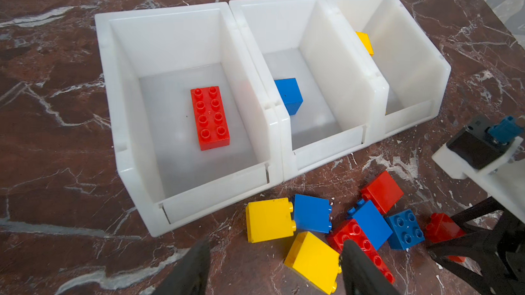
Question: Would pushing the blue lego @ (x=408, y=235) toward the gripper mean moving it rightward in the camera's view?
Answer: no

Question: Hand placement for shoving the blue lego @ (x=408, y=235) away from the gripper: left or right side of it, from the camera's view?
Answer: left

